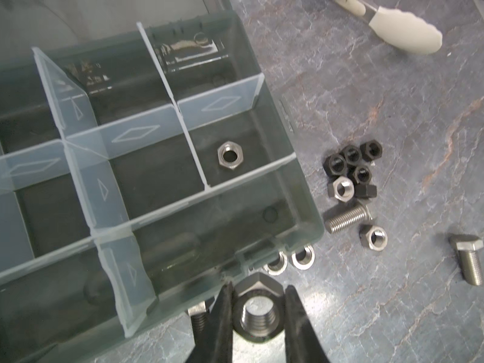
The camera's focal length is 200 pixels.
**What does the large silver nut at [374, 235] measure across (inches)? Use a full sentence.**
From the image, the width of the large silver nut at [374, 235] is estimated at 1.1in.

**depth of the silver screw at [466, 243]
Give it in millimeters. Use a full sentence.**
In this image, the depth of the silver screw at [466, 243] is roughly 221mm.

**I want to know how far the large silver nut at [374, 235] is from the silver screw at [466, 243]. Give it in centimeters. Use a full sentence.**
The distance separating the large silver nut at [374, 235] and the silver screw at [466, 243] is roughly 10.3cm.

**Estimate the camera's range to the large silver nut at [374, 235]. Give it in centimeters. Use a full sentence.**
From the lens, the large silver nut at [374, 235] is about 22.0cm away.

